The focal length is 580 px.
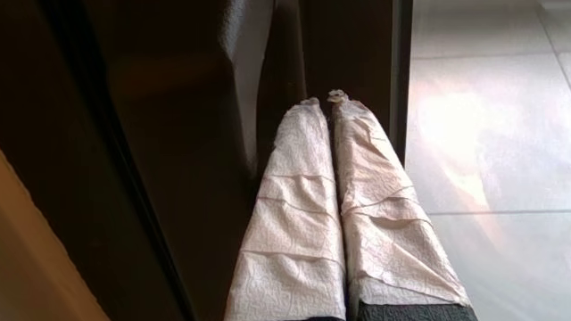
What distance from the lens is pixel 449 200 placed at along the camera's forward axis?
140.2 centimetres

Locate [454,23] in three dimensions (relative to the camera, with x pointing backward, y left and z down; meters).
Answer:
(-1.826, -0.527, -0.428)

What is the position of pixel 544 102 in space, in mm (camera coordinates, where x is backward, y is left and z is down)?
(-1582, -699, -155)

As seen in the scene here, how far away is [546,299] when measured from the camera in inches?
47.48

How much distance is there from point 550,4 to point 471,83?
0.452 m

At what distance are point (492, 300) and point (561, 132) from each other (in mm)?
552

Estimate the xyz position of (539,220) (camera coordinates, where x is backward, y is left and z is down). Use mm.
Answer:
(-1340, -578, 138)

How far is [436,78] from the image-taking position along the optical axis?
1.686 metres

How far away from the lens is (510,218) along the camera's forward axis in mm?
1345

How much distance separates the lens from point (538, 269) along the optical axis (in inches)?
49.41

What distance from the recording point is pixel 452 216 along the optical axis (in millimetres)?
1367

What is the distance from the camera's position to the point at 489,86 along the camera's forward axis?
163.5 centimetres

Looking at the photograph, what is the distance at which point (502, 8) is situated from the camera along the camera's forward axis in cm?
184.2

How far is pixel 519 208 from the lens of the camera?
1367 millimetres
